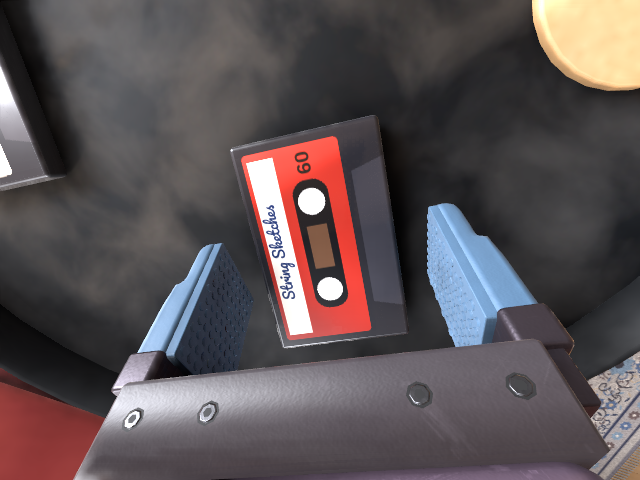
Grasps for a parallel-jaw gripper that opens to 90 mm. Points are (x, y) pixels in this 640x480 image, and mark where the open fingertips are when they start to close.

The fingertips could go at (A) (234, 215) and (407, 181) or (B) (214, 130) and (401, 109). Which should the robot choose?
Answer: A

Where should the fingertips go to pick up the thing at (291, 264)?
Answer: [[240, 255], [418, 224]]

